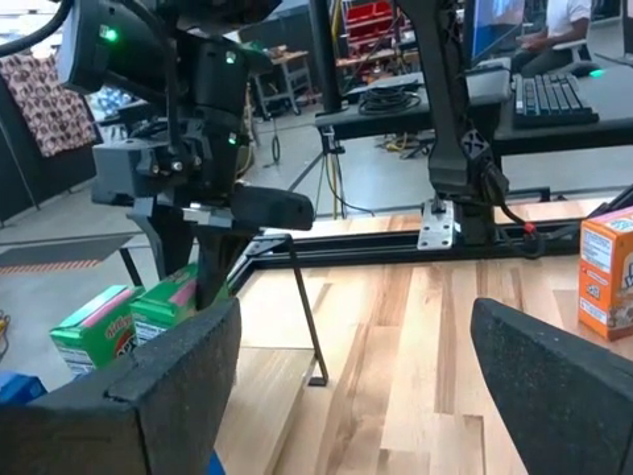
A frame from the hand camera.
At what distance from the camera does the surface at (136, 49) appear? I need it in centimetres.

I'd say 28.6 centimetres.

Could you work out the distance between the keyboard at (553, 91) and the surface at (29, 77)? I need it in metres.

That's roughly 5.641 metres.

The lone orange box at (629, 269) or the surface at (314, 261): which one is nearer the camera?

That would be the lone orange box at (629, 269).

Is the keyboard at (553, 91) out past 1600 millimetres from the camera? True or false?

false

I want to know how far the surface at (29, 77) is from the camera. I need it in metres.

About 4.869 metres from the camera.

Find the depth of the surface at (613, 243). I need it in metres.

Estimated at 0.378 metres.

